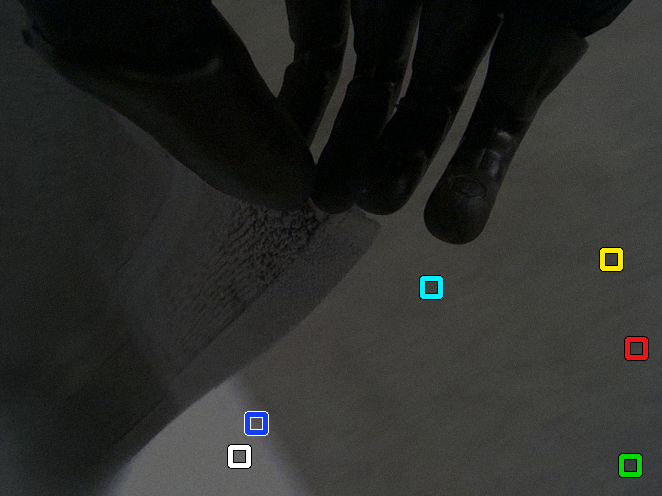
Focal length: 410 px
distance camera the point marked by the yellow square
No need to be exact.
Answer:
21 inches.
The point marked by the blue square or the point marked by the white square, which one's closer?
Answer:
The point marked by the white square.
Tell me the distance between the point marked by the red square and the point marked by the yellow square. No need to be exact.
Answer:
5 inches.
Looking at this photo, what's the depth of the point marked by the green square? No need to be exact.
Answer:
20 inches.
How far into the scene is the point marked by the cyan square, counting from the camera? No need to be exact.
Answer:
22 inches.
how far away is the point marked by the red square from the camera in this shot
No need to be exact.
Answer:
20 inches.
